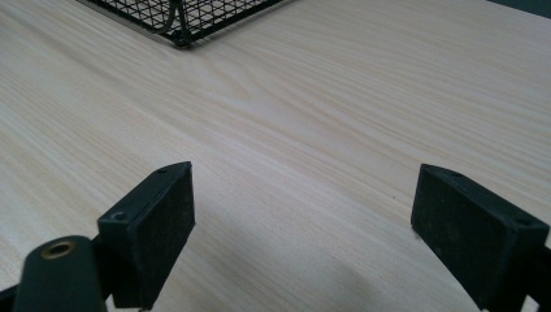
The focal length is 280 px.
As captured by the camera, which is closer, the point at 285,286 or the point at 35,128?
the point at 285,286

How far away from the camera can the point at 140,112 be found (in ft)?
0.531

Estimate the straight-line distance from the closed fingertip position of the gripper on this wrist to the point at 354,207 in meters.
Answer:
0.041

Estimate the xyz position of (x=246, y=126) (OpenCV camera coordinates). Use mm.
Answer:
(-17, -17, 163)

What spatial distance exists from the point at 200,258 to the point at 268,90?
0.114 m

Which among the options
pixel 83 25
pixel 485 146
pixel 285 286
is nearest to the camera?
pixel 285 286

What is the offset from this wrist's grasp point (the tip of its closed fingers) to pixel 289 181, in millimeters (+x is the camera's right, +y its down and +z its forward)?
(-2, 6, 29)

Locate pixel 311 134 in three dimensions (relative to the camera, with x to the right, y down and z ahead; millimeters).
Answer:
(21, -12, 164)

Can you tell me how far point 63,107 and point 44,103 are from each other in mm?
11

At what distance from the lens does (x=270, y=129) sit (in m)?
0.163

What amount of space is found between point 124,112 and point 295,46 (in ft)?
0.449

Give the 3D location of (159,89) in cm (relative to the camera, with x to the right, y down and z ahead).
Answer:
(-7.3, -4.2, 17.7)

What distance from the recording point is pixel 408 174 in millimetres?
151

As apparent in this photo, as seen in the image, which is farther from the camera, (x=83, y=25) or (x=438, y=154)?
(x=83, y=25)

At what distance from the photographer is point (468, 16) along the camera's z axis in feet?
0.993

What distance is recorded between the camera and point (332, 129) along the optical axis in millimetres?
168

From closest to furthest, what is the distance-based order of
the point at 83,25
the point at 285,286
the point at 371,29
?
the point at 285,286, the point at 83,25, the point at 371,29

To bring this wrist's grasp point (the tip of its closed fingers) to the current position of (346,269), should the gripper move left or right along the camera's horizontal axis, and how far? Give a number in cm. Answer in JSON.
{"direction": "right", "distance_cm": 2.0}

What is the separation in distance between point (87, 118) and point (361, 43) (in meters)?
0.210

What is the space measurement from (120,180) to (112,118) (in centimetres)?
4.4

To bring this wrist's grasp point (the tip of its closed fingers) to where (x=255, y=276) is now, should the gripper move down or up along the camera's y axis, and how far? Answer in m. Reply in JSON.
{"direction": "down", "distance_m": 0.041}

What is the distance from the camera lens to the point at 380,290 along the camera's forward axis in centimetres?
11.1

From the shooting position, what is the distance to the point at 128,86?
176mm

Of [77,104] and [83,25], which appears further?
[83,25]

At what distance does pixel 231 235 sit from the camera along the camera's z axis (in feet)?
0.393

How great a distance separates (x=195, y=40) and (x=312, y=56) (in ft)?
0.291

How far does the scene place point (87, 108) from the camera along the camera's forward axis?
0.160 meters
